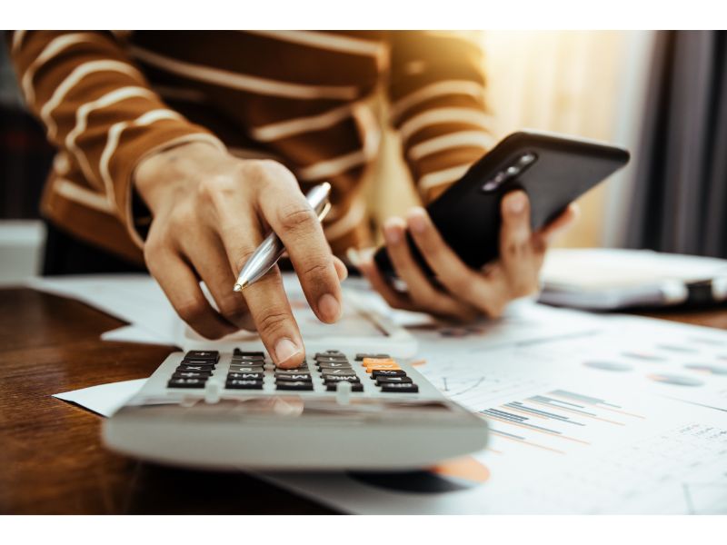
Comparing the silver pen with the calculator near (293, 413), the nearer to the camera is the calculator.
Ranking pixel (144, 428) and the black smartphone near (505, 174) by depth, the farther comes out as the black smartphone near (505, 174).
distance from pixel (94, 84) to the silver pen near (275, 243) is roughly 23.0 centimeters
